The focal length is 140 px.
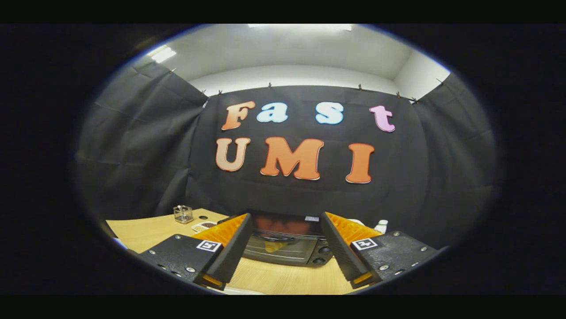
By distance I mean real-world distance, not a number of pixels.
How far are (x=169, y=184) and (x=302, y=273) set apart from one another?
3.908ft

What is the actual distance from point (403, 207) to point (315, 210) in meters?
0.657

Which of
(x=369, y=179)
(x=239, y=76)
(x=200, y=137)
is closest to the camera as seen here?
(x=369, y=179)

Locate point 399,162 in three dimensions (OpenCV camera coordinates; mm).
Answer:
(782, -20, 777)

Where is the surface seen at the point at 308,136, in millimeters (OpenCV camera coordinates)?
(143, -218, 935)

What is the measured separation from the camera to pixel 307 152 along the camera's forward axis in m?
0.923

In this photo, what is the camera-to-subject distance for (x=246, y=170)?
0.999 m

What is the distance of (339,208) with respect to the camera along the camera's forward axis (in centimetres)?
84.1

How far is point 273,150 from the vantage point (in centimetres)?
97.2

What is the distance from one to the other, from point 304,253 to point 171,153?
1.217 m

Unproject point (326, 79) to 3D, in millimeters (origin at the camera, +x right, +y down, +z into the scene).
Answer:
(448, -1115, 1314)

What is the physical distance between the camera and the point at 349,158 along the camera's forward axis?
2.835 ft

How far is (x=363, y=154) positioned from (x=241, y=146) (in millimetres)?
853

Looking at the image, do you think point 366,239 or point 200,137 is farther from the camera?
point 200,137

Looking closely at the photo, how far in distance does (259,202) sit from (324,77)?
160.9 centimetres

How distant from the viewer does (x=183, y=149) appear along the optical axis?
1012 millimetres

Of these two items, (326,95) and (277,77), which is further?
(277,77)

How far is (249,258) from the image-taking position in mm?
375

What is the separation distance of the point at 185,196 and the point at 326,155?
1.216 m

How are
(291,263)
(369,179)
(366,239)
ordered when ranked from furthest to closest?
(369,179)
(291,263)
(366,239)

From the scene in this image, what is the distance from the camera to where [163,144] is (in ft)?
2.674

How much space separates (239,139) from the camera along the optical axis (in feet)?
3.416

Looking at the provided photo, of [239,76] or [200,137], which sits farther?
[239,76]
